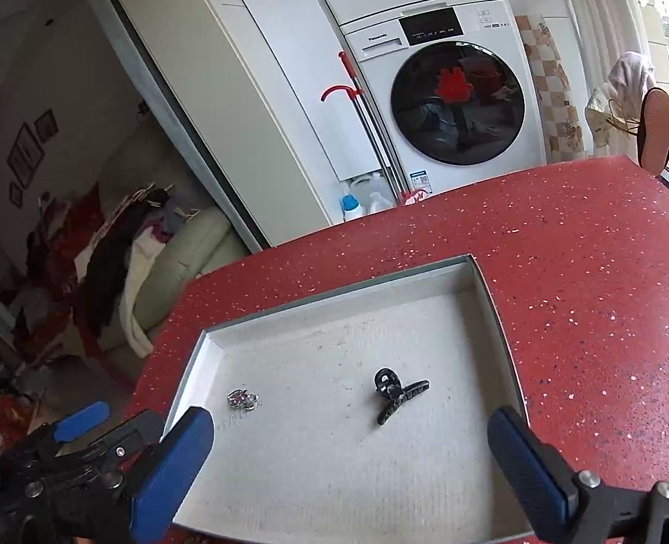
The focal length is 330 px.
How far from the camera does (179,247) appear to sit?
0.982 metres

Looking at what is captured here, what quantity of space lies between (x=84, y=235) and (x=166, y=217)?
115.1 cm

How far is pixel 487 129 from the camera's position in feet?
3.439

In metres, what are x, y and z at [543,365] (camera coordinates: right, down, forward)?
(0.146, 0.061, 0.187)

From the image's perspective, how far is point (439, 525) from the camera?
138mm

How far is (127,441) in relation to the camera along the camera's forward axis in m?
0.132

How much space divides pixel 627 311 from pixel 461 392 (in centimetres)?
15.5

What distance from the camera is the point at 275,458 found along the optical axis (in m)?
0.220

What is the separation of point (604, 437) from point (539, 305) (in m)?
0.121

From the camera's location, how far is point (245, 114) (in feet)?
2.967

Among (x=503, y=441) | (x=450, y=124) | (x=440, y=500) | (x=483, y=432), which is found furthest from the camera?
(x=450, y=124)

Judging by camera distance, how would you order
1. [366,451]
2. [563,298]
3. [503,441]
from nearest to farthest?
[503,441] → [366,451] → [563,298]

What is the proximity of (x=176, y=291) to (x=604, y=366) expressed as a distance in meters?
1.028

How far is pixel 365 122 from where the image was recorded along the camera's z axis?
0.968m

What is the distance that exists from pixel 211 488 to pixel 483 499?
21.5 centimetres

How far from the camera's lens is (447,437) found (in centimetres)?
18.0

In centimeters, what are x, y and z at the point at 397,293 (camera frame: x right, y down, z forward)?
(5.5, 1.8, 28.2)

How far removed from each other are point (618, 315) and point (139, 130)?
1.863 metres

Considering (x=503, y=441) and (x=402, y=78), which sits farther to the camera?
(x=402, y=78)

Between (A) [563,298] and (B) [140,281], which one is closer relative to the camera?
(A) [563,298]

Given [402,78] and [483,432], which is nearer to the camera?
[483,432]

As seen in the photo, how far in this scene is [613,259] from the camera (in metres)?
0.217

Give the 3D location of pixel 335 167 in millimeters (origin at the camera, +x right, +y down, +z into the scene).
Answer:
(1, -443, 1332)
